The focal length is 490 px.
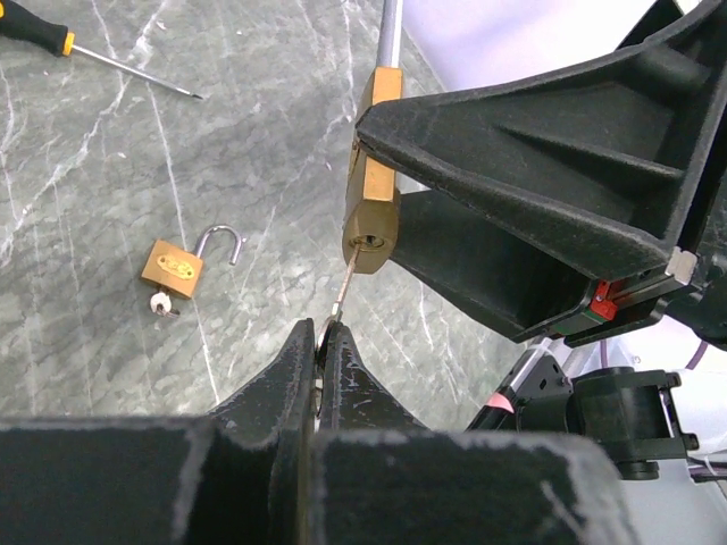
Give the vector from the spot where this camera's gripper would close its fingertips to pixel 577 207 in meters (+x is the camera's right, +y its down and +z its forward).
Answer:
(0.067, -0.036, -0.018)

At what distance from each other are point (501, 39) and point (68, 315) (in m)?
0.59

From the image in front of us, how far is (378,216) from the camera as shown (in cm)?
13.9

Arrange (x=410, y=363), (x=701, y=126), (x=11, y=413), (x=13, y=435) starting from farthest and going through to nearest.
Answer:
(x=410, y=363) → (x=11, y=413) → (x=701, y=126) → (x=13, y=435)

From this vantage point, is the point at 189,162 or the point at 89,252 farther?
the point at 189,162

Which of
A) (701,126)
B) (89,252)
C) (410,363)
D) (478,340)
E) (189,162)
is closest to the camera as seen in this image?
(701,126)

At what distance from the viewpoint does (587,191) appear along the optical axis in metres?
0.13

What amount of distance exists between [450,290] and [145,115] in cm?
30.3

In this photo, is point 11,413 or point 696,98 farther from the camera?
point 11,413

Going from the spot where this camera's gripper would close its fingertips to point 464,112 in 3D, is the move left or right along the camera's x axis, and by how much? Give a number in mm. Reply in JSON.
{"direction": "right", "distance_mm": 38}

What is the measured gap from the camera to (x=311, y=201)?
0.45 metres

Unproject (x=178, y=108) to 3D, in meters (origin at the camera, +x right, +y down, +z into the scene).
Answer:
(-0.151, -0.134, 0.395)

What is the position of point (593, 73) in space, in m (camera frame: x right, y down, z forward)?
(0.063, -0.055, 0.136)

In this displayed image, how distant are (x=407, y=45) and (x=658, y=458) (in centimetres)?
53.6

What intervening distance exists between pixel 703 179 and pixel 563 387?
0.46m

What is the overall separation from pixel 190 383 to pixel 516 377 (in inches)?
13.53

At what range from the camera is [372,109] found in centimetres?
13.3

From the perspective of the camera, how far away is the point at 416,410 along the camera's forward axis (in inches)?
17.02

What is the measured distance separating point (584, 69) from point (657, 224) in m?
0.05

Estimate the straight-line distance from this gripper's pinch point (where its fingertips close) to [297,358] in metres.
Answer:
0.04

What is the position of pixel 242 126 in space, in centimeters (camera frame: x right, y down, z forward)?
(-10.7, -12.8, 42.7)

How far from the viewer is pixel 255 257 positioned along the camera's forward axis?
390mm

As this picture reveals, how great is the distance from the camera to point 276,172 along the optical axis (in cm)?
43.3

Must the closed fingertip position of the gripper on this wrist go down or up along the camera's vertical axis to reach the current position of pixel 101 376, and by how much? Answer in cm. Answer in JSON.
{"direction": "down", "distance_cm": 4.6}

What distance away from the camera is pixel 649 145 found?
0.451 ft

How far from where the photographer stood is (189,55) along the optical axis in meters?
0.42

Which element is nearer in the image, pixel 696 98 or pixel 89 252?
pixel 696 98
